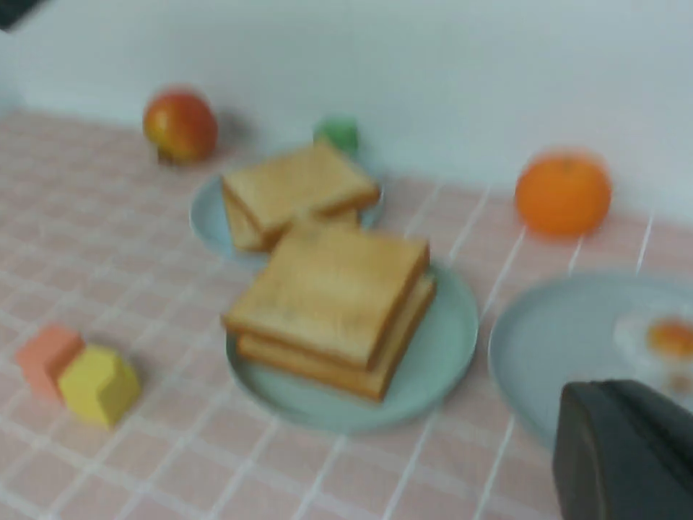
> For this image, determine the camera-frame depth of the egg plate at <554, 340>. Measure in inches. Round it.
Roughly 19 inches from the viewpoint.
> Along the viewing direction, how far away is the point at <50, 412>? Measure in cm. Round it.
Maybe 48 centimeters.
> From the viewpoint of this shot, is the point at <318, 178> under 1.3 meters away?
Yes.
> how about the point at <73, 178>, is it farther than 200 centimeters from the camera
No.
